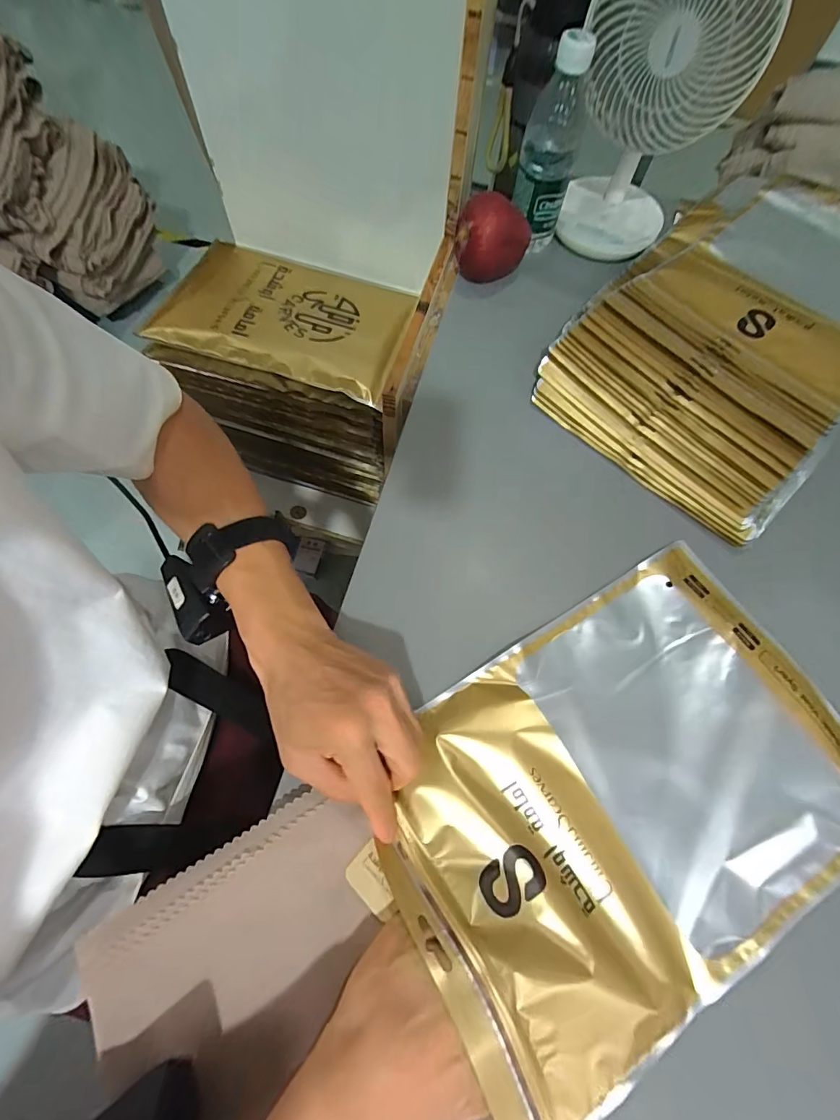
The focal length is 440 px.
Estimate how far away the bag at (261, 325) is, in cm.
62.4
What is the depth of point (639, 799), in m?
0.29
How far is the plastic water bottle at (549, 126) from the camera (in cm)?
48.6
